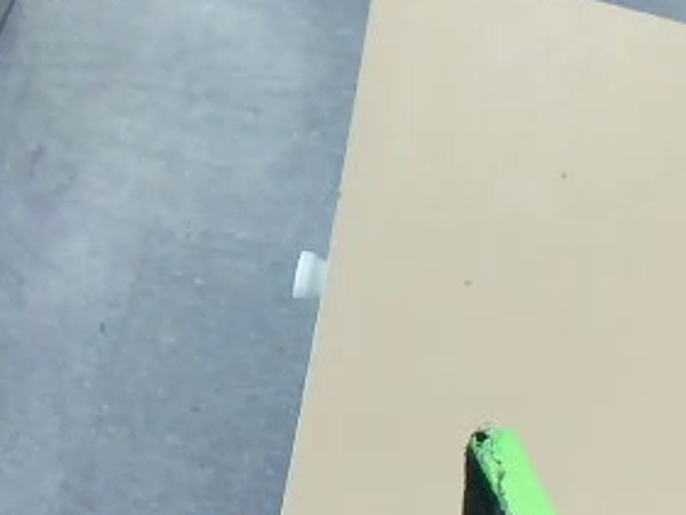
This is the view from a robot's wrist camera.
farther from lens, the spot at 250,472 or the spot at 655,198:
the spot at 250,472
